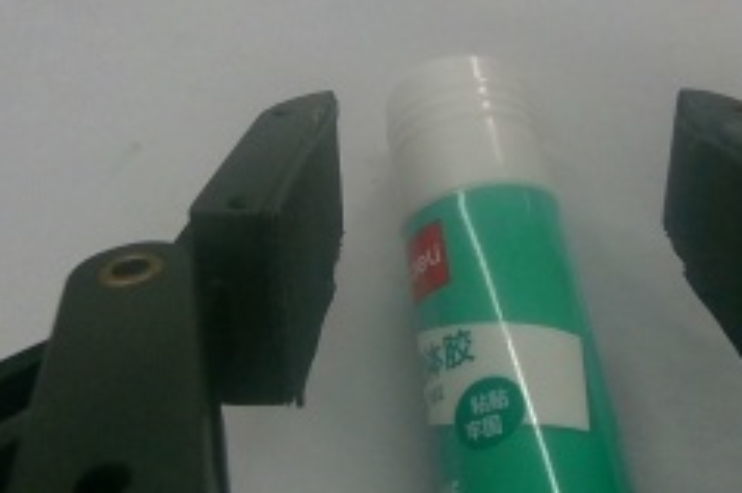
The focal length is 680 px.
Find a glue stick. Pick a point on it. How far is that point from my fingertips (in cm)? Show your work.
Where the fingertips would meet: pixel (511, 189), depth ≈ 11.2 cm
Glue stick: pixel (519, 416), depth ≈ 8.4 cm
Forward = object depth − fingertip depth = 8.4 − 11.2 = -2.8 cm
Right of the fingertips ≈ -0.1 cm
Down from the fingertips ≈ 2.6 cm
Distance = √(forward² + right² + down²) = √((-2.8)² + (-0.1)² + 2.6²) = 3.8 cm
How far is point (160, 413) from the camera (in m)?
0.050
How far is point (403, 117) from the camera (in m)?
0.114
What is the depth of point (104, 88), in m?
0.145
